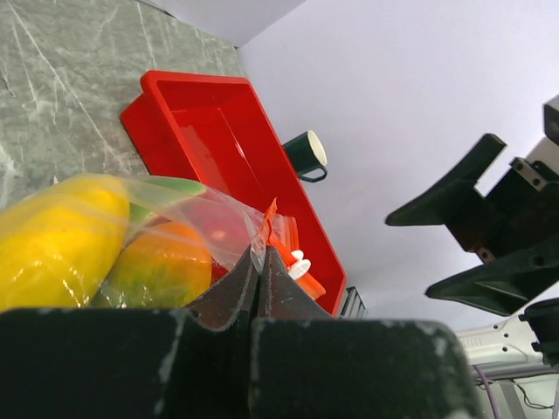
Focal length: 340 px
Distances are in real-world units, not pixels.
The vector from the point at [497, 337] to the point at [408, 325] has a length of 64.0 centimetres.
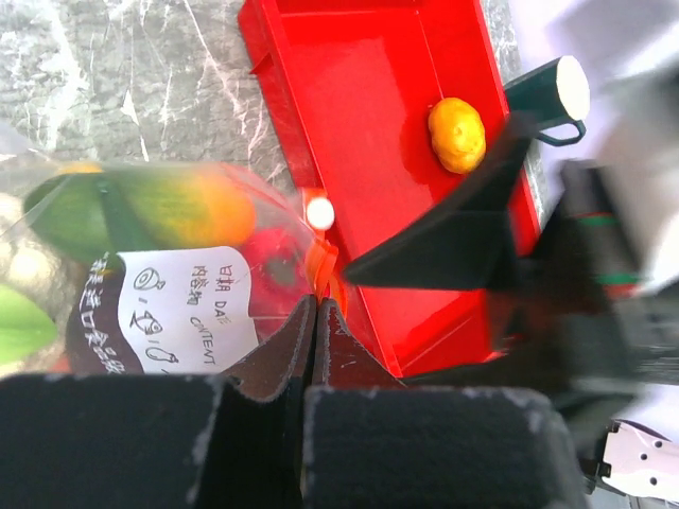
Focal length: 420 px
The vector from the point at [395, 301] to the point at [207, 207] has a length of 29.3 centimetres.
